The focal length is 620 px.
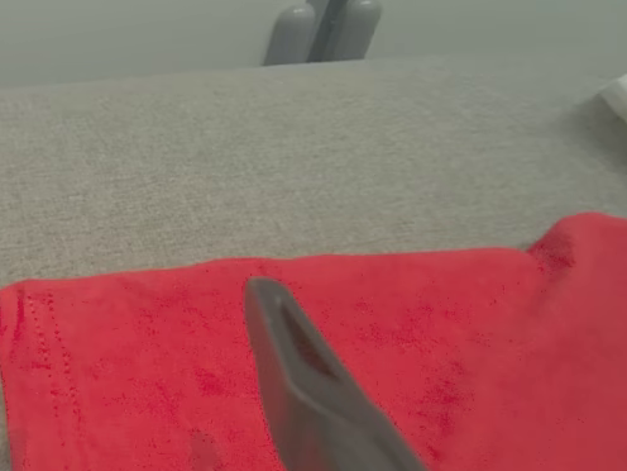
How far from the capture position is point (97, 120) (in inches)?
9.78

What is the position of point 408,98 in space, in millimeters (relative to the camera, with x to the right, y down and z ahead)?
(42, -64, 314)

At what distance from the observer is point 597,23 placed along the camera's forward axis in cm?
83.7

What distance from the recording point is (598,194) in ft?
0.925

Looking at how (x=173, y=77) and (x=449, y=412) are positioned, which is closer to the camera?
(x=449, y=412)

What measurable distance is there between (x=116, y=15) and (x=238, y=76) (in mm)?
272

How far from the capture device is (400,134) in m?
0.284

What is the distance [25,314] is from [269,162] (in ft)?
0.387

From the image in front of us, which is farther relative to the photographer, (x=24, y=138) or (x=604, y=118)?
(x=604, y=118)

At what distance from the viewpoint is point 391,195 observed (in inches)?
9.82

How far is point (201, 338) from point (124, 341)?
0.86 inches

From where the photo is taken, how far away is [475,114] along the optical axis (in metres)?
0.312

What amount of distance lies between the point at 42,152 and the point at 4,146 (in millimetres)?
16

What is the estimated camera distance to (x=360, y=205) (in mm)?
240

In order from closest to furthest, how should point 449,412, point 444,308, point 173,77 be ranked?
point 449,412 < point 444,308 < point 173,77

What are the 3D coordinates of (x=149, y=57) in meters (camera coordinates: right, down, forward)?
(-0.148, -0.166, 0.561)

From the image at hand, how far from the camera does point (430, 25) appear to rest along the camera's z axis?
0.717 m

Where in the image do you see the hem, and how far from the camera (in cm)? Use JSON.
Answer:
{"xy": [105, 427], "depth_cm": 14.9}
